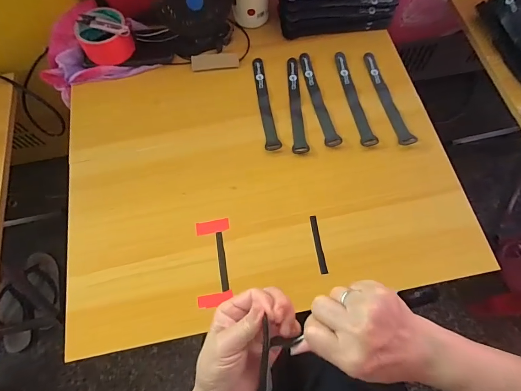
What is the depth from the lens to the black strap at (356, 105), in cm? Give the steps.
Edges: (335, 54), (371, 146)
Physical size across the view ~ 16.7 cm
Size in the image = sqrt((371 - 335)**2 + (146 - 54)**2) = 99 px
Focal length ~ 320 px
Depth = focal length * physical size / size in the image = 320 * 16.7 / 99 = 54.0 cm
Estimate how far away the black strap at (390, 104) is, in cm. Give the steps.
Edges: (363, 56), (410, 144)
Physical size across the view ~ 16.8 cm
Size in the image = sqrt((410 - 363)**2 + (144 - 56)**2) = 100 px
Depth = focal length * physical size / size in the image = 320 * 16.8 / 100 = 53.8 cm
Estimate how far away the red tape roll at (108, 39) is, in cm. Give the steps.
Edges: (93, 8), (117, 65)
Physical size across the view ~ 10.9 cm
Size in the image = sqrt((117 - 93)**2 + (65 - 8)**2) = 62 px
Depth = focal length * physical size / size in the image = 320 * 10.9 / 62 = 56.3 cm
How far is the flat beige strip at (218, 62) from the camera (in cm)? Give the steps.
Edges: (190, 63), (239, 59)
Physical size across the view ~ 8.7 cm
Size in the image = sqrt((239 - 190)**2 + (63 - 59)**2) = 49 px
Depth = focal length * physical size / size in the image = 320 * 8.7 / 49 = 56.8 cm
